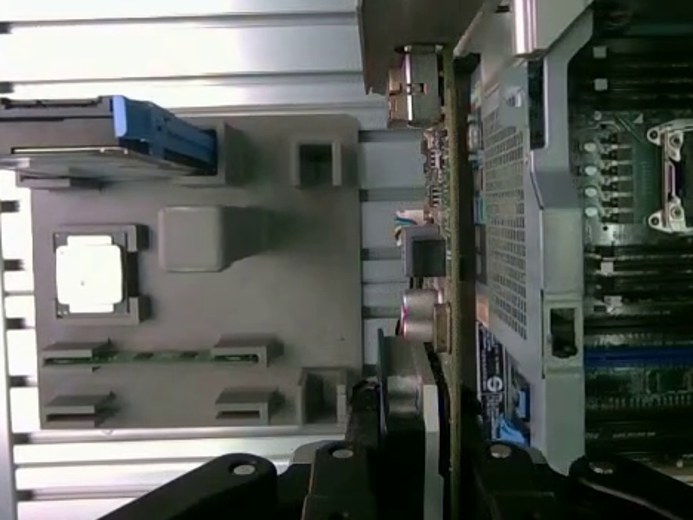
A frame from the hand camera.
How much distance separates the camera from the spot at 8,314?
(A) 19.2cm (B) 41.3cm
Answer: (B)
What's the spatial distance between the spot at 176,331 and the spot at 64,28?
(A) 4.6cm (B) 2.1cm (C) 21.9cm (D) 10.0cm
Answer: (C)
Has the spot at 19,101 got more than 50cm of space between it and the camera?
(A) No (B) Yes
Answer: (A)
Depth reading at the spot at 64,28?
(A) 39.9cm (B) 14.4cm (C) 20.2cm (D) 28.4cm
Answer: (A)
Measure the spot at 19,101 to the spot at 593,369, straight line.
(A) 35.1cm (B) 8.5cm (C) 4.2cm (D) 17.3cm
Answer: (A)
